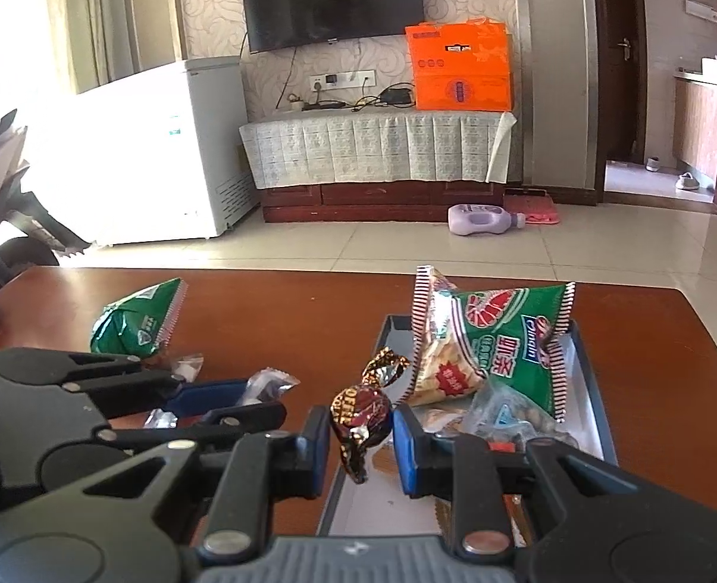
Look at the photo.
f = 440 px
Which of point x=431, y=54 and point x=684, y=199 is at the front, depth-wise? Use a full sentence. The nearer to the camera, of point x=431, y=54 and point x=684, y=199, is point x=431, y=54.
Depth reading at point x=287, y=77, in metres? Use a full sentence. Along the camera's viewing axis, point x=287, y=77 is 2.19 m out.
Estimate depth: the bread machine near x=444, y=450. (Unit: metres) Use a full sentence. No bread machine in view, so I can't say.
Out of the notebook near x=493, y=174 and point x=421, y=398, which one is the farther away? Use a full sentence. I don't see a notebook.
